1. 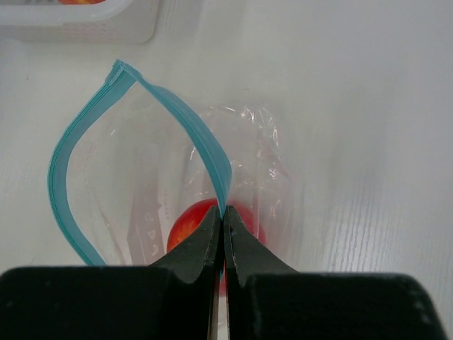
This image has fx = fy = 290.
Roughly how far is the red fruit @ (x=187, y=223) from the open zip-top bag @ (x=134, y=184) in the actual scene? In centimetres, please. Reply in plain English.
That's roughly 11.1 cm.
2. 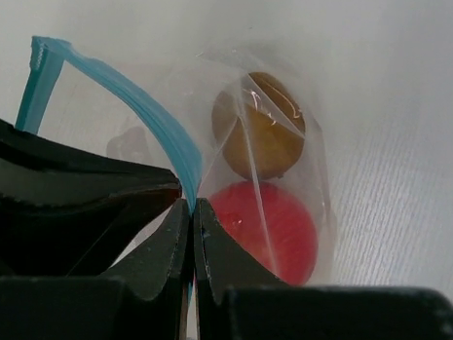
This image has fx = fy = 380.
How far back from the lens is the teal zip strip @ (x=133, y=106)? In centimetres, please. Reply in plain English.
It's roughly 30.1 cm from the lens.
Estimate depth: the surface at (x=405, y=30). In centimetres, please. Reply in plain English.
Estimated at 27.1 cm.
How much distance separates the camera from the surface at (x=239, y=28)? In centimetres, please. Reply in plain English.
Depth: 29.1 cm.
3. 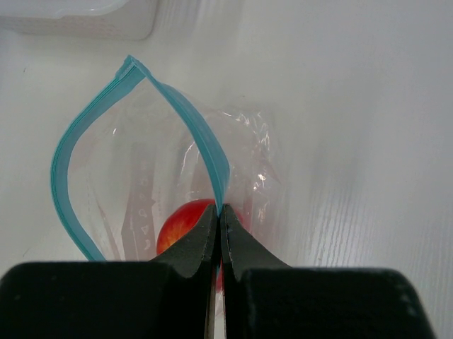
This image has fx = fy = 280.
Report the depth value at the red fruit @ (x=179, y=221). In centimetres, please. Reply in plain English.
21.9 cm.
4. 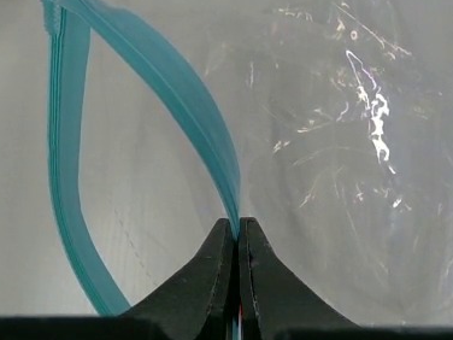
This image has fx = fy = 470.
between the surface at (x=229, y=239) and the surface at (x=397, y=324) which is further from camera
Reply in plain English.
The surface at (x=397, y=324), by depth.
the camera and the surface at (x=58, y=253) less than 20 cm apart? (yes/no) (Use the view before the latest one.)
No.
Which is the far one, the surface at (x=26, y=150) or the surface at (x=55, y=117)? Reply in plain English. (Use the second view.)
Looks like the surface at (x=55, y=117).
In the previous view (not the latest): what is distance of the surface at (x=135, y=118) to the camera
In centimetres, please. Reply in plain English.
30.4 cm or so.
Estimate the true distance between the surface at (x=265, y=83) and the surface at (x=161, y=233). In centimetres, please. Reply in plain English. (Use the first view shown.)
About 18.6 cm, straight-line.
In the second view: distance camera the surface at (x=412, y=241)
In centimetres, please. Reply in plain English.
I'd estimate 27.4 cm.
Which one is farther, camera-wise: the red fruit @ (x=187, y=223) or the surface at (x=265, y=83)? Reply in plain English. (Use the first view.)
The farther one is the surface at (x=265, y=83).
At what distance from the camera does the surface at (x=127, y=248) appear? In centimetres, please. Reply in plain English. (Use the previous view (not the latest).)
About 29.0 cm from the camera.
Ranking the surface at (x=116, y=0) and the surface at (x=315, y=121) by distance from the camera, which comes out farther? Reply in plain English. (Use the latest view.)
The surface at (x=116, y=0) lies farther out.
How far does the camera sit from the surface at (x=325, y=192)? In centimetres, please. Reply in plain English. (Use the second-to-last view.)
The depth is 27.2 cm.
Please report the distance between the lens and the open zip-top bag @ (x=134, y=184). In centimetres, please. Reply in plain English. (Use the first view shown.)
30.7 cm.
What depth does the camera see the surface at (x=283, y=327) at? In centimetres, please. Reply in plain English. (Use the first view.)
Somewhere near 3.0 cm.
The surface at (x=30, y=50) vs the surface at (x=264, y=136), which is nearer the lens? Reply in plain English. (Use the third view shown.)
The surface at (x=264, y=136) is closer.
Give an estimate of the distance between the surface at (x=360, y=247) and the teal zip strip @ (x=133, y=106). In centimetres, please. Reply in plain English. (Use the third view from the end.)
Around 20.1 cm, point to point.
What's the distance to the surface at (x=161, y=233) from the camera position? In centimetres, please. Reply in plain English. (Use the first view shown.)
Looks like 29.4 cm.
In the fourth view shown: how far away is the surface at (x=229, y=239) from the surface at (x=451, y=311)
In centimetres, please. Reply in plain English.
~17.4 cm
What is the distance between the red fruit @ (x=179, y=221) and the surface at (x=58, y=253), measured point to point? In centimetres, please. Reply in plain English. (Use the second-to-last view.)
roughly 17.7 cm
